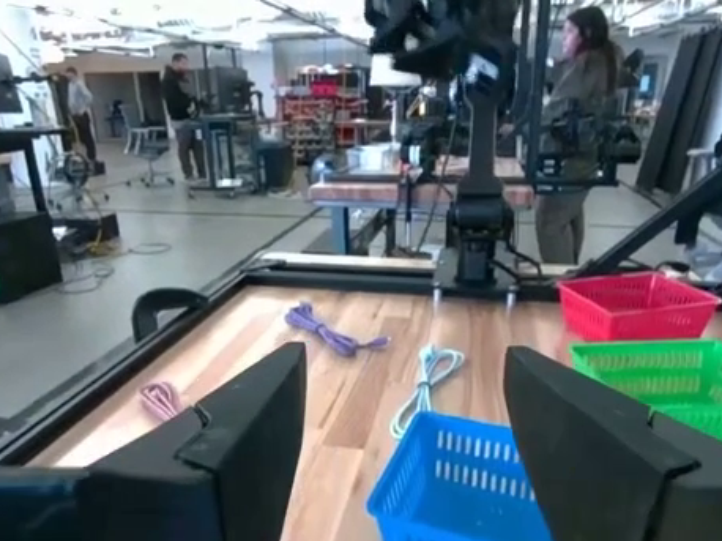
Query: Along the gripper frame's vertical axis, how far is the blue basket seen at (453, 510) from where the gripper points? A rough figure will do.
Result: 22 cm down
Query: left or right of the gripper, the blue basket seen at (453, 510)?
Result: right
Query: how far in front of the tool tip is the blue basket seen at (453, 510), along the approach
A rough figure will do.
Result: 20 cm
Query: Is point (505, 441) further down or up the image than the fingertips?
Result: down
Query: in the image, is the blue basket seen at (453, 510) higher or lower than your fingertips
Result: lower
